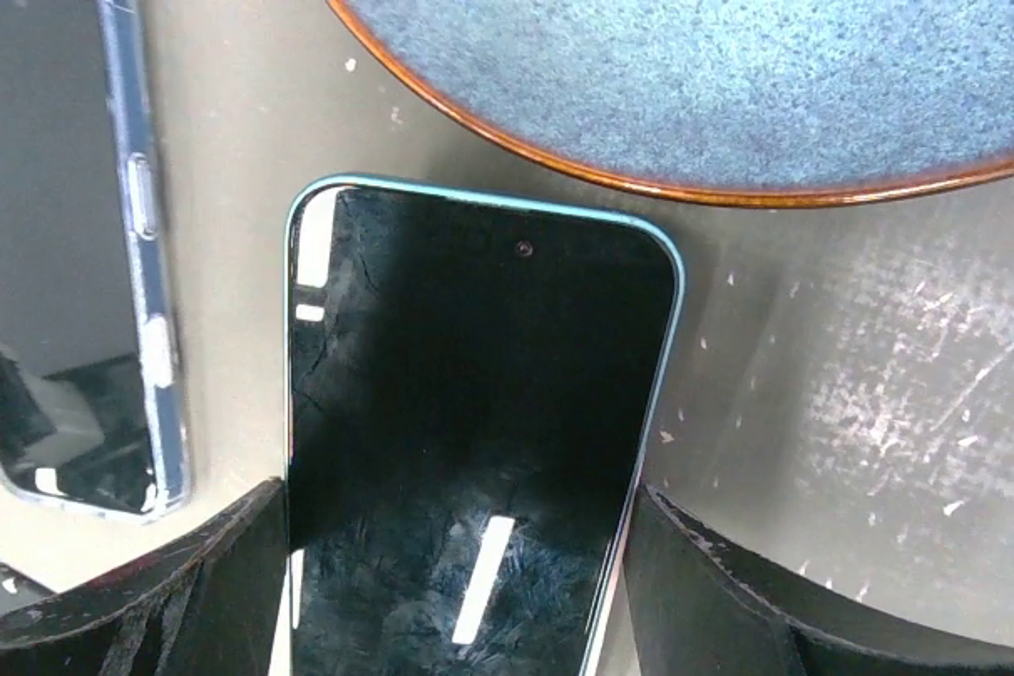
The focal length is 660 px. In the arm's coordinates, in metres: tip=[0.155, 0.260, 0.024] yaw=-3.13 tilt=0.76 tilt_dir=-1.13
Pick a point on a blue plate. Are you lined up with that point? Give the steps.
Blue plate: at (715, 101)
Going straight down, the gripper lands at: (462, 496)
Error right in the image ≈ 0.049 m
Error up in the image ≈ 0.077 m
Image right, in the arm's axes = (cos(yaw), sin(yaw)) = (cos(-3.13), sin(-3.13)) = (-1.000, -0.012)
Image up, in the arm's axes = (-sin(yaw), cos(yaw)) = (0.012, -1.000)
Move = error right × image right + error up × image up = 0.049 × (-1.000, -0.012) + 0.077 × (0.012, -1.000) = (-0.048, -0.078) m
Target = tip + move = (0.155, 0.260) + (-0.048, -0.078) = (0.107, 0.182) m
Distance to move = √((-0.048)² + (-0.078)²) = 0.092 m
Lined up (within 0.02 m)? 0.092 ≥ 0.02, so no
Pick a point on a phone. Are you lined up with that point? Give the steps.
Phone: at (481, 338)
Going straight down, the gripper lands at: (462, 496)
Error right in the image ≈ 0.010 m
Error up in the image ≈ 0.037 m
Image right, in the arm's axes = (cos(yaw), sin(yaw)) = (cos(-3.13), sin(-3.13)) = (-1.000, -0.012)
Image up, in the arm's axes = (-sin(yaw), cos(yaw)) = (0.012, -1.000)
Move = error right × image right + error up × image up = 0.010 × (-1.000, -0.012) + 0.037 × (0.012, -1.000) = (-0.010, -0.037) m
Target = tip + move = (0.155, 0.260) + (-0.010, -0.037) = (0.145, 0.223) m
Distance to move = √((-0.010)² + (-0.037)²) = 0.038 m
Lined up (within 0.02 m)? 0.038 ≥ 0.02, so no
